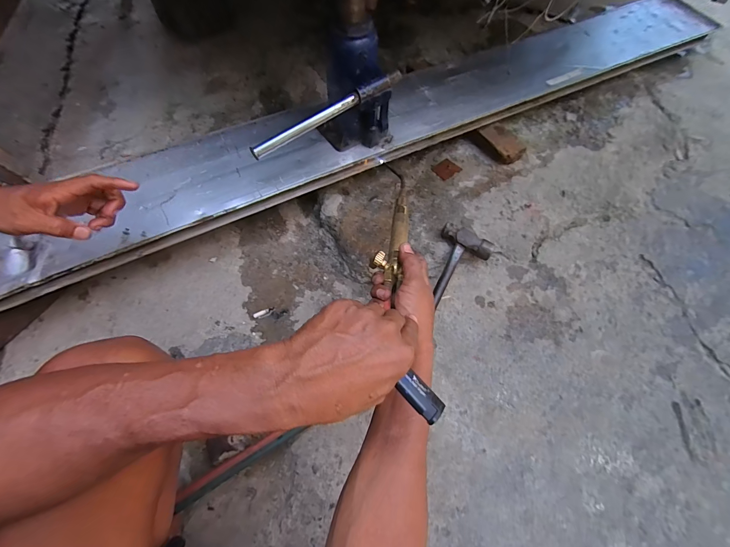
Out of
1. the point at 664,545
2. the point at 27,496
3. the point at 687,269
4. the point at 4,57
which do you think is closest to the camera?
the point at 27,496

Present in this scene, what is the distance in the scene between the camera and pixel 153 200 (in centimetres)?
58.7

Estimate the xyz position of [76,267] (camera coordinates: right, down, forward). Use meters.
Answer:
(-0.481, -0.010, 0.528)

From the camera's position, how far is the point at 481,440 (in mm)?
530

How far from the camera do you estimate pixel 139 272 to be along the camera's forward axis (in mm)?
686

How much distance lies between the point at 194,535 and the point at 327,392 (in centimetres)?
47.0

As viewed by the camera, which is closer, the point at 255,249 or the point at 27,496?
the point at 27,496

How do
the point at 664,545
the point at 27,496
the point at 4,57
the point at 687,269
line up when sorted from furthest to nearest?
the point at 4,57 > the point at 687,269 > the point at 664,545 > the point at 27,496

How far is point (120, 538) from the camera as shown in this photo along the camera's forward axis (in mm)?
266

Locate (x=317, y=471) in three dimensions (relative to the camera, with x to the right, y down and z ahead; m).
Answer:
(-0.078, 0.322, 0.515)

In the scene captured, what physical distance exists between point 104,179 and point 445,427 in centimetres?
62.3

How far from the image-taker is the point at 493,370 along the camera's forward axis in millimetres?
580

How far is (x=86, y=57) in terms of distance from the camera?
1042 mm

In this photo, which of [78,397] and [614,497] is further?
[614,497]

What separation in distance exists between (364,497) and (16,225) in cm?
49.2

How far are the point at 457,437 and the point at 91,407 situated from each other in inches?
19.84

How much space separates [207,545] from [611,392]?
703 millimetres

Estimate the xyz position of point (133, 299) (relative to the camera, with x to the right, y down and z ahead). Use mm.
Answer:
(-477, 54, 653)

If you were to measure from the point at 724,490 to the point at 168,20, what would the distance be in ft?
5.895

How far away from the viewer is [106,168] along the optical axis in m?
0.606

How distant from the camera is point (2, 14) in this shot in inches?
28.03

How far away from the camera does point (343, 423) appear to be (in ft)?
1.799

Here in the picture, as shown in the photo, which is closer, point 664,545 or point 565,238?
point 664,545
